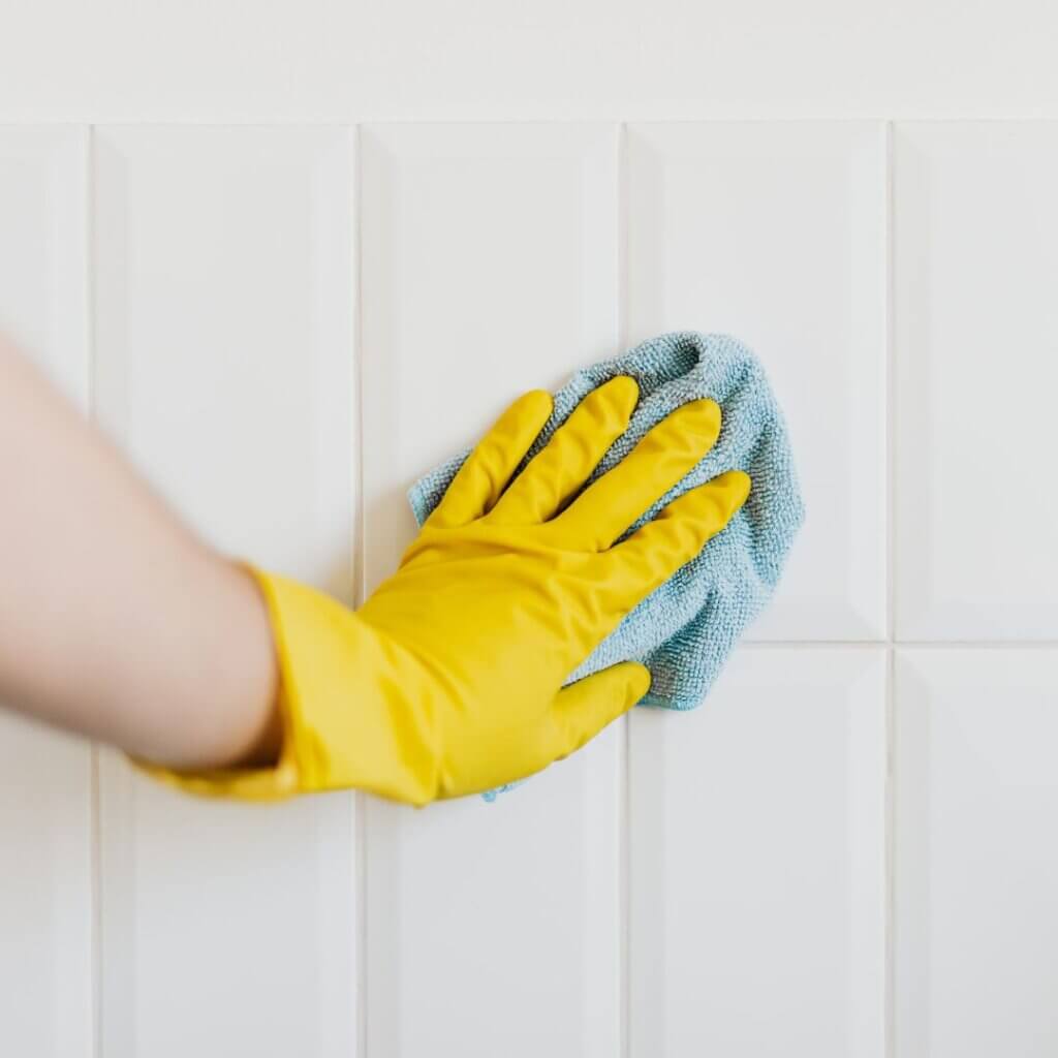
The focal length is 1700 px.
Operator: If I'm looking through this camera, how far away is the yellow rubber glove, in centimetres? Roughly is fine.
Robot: Maybe 59 centimetres.
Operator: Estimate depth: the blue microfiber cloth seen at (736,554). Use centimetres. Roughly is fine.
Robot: I'd say 66 centimetres.
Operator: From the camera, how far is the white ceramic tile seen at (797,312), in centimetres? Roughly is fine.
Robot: Depth: 68 centimetres.
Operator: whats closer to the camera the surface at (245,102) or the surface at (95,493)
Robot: That would be the surface at (95,493).
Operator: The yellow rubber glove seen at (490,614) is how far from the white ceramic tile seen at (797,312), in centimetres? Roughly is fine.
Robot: Around 19 centimetres, point to point.
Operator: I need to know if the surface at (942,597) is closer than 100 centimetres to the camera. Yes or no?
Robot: Yes.
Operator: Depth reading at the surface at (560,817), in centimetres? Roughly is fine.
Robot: 69 centimetres.
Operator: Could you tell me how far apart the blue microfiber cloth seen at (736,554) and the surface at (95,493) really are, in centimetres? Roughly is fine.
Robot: ~28 centimetres
